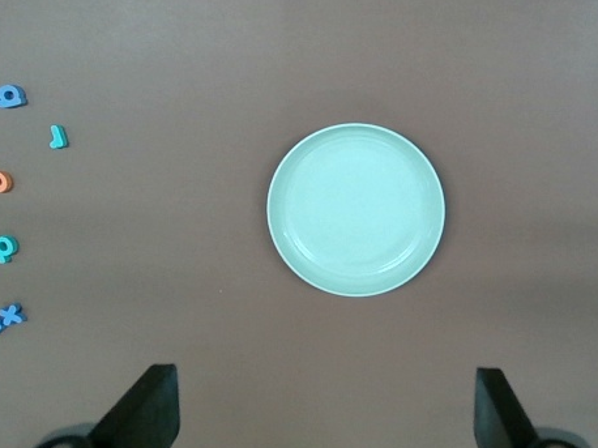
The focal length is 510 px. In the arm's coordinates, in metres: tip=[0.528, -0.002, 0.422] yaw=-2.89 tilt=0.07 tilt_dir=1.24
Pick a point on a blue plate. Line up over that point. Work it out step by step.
Blue plate: pixel (357, 205)
Spot straight below the gripper: (365, 185)
Gap right in the picture ≈ -0.009 m
Gap up in the picture ≈ -0.023 m
Picture right, in the arm's axes = (cos(yaw), sin(yaw)) = (cos(-2.89), sin(-2.89)) = (-0.969, -0.249)
Picture up, in the arm's axes = (-sin(yaw), cos(yaw)) = (0.249, -0.969)
Move = gap right × picture right + gap up × picture up = -0.009 × (-0.969, -0.249) + (-0.023) × (0.249, -0.969) = (0.003, 0.025) m
Target = tip + move = (0.528, -0.002) + (0.003, 0.025) = (0.531, 0.023) m
Length of the move = √(0.003² + 0.025²) = 0.025 m
Lined up before the move (within 0.02 m)? 0.025 ≥ 0.02, so no
